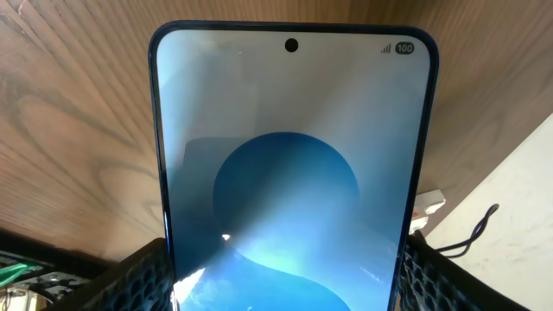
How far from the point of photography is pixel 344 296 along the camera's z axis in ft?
0.294

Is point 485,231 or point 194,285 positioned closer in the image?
point 194,285

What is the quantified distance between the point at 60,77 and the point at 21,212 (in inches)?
7.97

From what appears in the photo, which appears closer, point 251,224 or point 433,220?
point 251,224

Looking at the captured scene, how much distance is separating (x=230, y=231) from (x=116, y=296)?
0.106 ft

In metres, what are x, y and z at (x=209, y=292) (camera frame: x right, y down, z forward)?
(-0.023, 0.045, 0.092)

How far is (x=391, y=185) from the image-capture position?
0.260 feet

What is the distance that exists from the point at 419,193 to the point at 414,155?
0.536 meters

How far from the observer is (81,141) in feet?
0.774

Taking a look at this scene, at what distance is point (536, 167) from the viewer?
463mm

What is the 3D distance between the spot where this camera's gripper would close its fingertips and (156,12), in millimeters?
158

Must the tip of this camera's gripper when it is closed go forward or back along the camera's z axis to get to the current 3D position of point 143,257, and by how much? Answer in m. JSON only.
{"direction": "back", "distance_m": 0.017}

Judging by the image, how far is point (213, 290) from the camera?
0.091 meters

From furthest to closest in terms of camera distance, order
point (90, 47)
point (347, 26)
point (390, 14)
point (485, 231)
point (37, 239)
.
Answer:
1. point (485, 231)
2. point (37, 239)
3. point (390, 14)
4. point (90, 47)
5. point (347, 26)

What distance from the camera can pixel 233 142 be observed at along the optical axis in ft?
0.255

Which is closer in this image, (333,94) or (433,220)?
(333,94)

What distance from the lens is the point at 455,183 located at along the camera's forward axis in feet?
1.825

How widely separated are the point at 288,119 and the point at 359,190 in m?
0.029

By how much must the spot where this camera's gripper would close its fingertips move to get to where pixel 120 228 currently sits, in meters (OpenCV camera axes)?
(-0.213, 0.065, 0.282)

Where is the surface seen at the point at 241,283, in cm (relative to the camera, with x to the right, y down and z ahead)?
(-1.2, 4.1, 9.0)

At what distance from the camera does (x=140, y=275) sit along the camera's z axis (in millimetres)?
75

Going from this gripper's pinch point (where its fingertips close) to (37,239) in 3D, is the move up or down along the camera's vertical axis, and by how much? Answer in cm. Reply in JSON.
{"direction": "down", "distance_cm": 7.2}

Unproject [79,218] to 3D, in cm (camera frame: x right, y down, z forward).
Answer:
(-23.8, 7.6, 33.3)

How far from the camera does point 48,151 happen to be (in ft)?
0.774

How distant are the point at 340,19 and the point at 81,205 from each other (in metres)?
0.325

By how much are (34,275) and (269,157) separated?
1.519ft

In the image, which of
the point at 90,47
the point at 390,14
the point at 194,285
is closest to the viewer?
the point at 194,285
